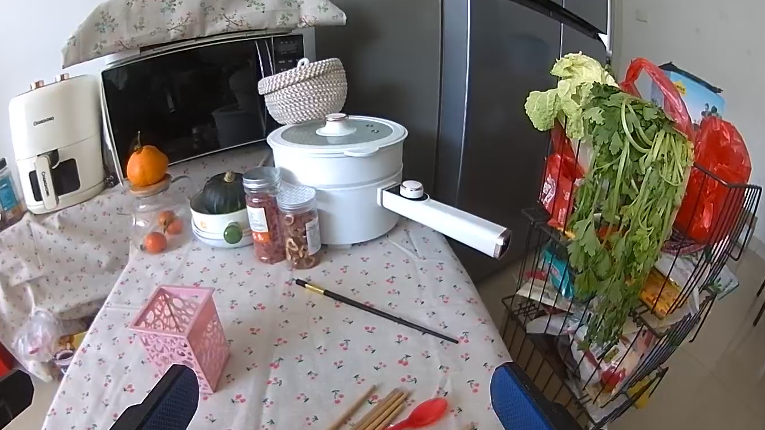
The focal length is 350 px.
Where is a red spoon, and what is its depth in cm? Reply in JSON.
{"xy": [430, 409], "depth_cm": 33.2}
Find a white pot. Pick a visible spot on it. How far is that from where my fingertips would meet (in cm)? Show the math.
Where the fingertips would meet: pixel (349, 363), depth ≈ 12.9 cm
White pot: pixel (345, 157), depth ≈ 48.6 cm
Ahead = object depth - fingertip depth = 48.6 - 12.9 = 35.7 cm
Right of the fingertips ≈ -0.3 cm
Down from the fingertips ≈ -19.3 cm
Total distance = √(ahead² + right² + down²) = √(35.7² + (-0.3)² + (-19.3)²) = 40.6 cm
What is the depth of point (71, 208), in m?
0.604
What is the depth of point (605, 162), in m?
0.243
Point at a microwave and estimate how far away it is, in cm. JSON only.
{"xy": [193, 101], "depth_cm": 62.1}
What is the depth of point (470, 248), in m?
0.856
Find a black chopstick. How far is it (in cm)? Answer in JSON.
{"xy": [336, 296], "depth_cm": 49.2}
